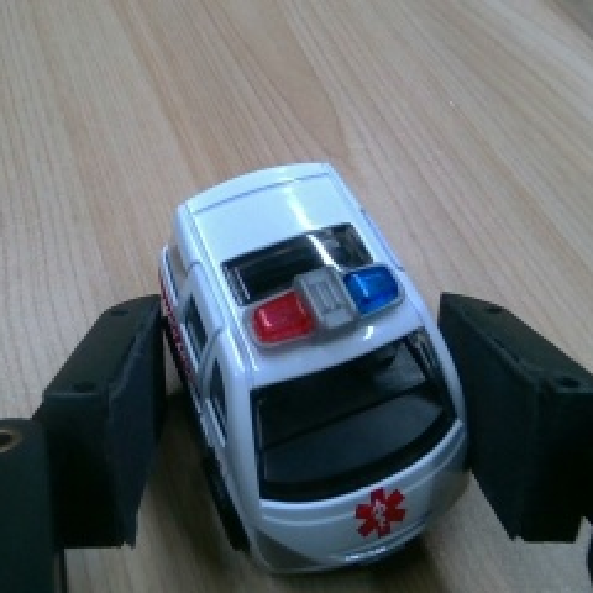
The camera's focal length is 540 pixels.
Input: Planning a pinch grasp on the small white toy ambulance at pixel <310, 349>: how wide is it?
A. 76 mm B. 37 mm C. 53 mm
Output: B.
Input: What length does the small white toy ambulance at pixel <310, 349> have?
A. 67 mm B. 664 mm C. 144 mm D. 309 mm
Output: A.
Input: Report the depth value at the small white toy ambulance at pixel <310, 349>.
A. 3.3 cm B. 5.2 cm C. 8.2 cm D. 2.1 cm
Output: C.
